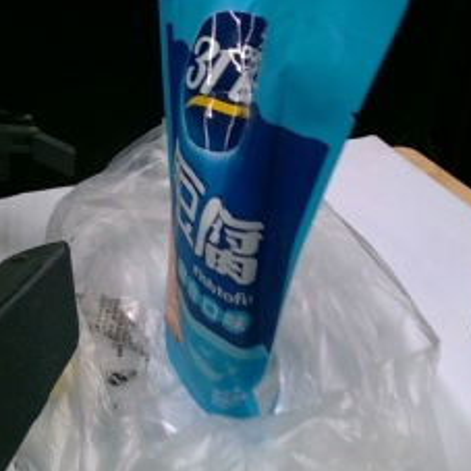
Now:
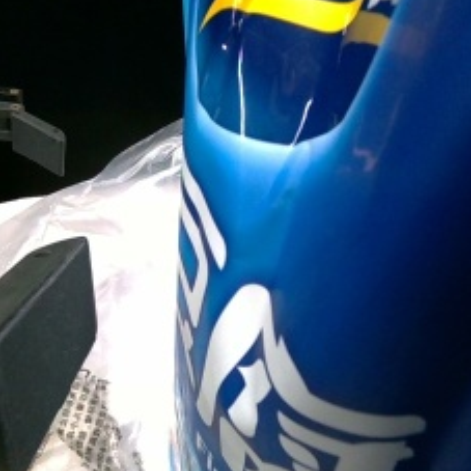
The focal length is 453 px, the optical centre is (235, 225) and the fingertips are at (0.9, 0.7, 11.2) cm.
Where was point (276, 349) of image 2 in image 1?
[224, 212]
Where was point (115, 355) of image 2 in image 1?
[124, 281]
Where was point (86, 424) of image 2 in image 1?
[112, 320]
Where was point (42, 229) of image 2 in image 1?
[78, 204]
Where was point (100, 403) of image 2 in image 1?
[119, 311]
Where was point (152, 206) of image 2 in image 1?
[139, 188]
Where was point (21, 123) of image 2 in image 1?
[41, 141]
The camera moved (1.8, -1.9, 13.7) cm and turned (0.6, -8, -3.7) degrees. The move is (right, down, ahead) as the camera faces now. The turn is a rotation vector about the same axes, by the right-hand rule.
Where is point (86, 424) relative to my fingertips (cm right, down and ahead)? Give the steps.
Match in image 1: (112, 320)
Lens distortion: small
Corrected for the turn = (112, 320) rotated by (-0.6, 8, 3.7) degrees = (172, 316)
Disparity in y = 316 - 424 = -108 px
Pixels from centre = 316 - 225 = 91 px
Depth = (focal length * move down - pixels from centre * move ahead) / disparity = (453 * (-1.9) - 91 * 13.7) / (-108) = (-860.7 - 1246.7) / (-108) = -2107.4 / (-108) = 19.5 cm
Right of the camera = (x - centre x) * depth / focal length = (86 - 235) * 19.5 / 453 = -6.4 cm
Down from the camera = (y - centre y) * depth / focal length = (424 - 225) * 19.5 / 453 = 8.6 cm
From the fingertips = (right, down, depth) - fingertips = (-6.4, 8.6, 19.5) - (0.9, 0.7, 11.2) = (-7.3, 7.9, 8.3) cm
Between the fingers? no
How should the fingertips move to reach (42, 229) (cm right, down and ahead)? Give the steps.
Match in image 1: (78, 204)
Lens distortion: small
Corrected for the turn = (78, 204) rotated by (-0.6, 8, 3.7) degrees = (147, 202)
Disparity in x = 147 - 42 = 105 px
Pixels from centre = 147 - 235 = -88 px
Depth = (focal length * move right - pixels from centre * move ahead) / disparity = (453 * 1.8 - (-88) * 13.7) / 105 = (815.4 - (-1205.6)) / 105 = 2021 / 105 = 19.2 cm
Right of the camera = (x - centre x) * depth / focal length = (42 - 235) * 19.2 / 453 = -8.2 cm
Down from the camera = (y - centre y) * depth / focal length = (229 - 225) * 19.2 / 453 = 0.2 cm
From the fingertips = (right, down, depth) - fingertips = (-8.2, 0.2, 19.2) - (0.9, 0.7, 11.2) = (-9.1, -0.5, 8.0) cm
Between the fingers? no
